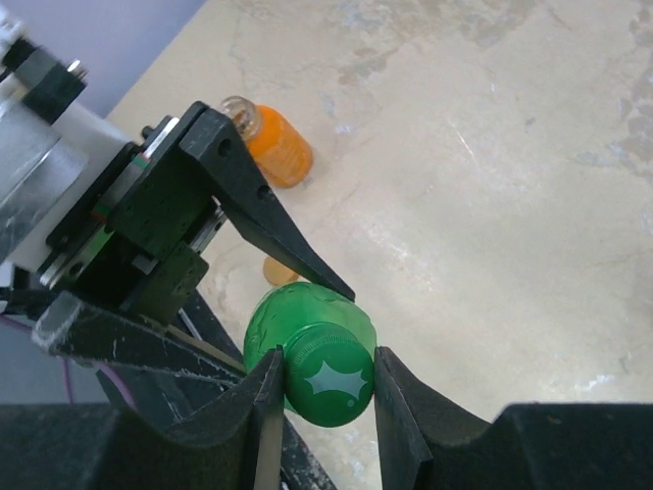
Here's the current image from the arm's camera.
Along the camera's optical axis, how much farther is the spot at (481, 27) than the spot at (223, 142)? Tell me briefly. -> Close to 27.8 centimeters.
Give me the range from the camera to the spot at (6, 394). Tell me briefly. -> I'd say 59.2 centimeters.
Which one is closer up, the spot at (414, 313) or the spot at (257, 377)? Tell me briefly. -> The spot at (257, 377) is nearer the lens.
